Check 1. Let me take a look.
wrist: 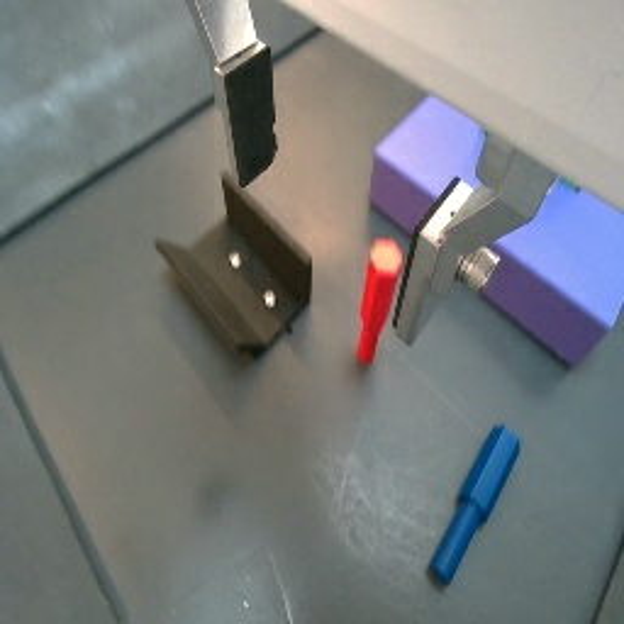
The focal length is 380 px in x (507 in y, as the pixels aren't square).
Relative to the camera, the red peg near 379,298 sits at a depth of 0.270 metres.
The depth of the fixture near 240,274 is 0.370 metres.
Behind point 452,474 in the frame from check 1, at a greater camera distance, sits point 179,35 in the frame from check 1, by 0.183 metres.
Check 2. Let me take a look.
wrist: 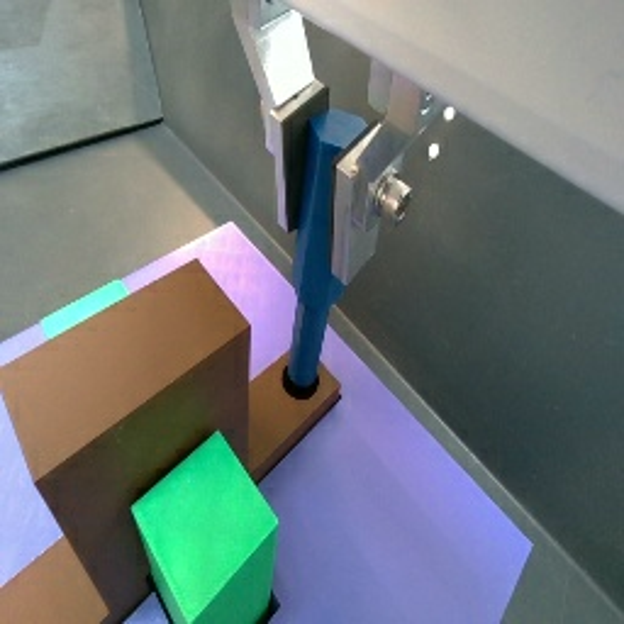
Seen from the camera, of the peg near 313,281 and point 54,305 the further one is point 54,305.
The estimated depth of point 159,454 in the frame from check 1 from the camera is 0.300 metres.
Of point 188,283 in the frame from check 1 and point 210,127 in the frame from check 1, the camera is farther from point 210,127 in the frame from check 1.
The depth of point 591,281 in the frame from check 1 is 0.308 metres.
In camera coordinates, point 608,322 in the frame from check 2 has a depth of 0.198 metres.
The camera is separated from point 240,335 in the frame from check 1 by 0.314 metres.
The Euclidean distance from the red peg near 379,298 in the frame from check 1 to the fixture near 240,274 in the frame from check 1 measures 0.154 metres.
